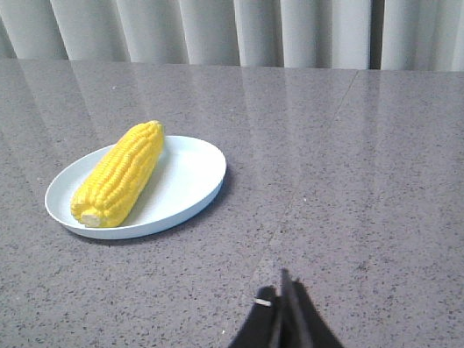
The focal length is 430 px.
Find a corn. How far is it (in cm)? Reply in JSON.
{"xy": [105, 197], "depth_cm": 39.3}
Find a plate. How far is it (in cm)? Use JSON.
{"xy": [185, 181], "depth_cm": 47.5}
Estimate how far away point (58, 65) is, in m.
0.911
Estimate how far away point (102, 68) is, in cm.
87.0
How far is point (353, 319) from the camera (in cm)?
30.8
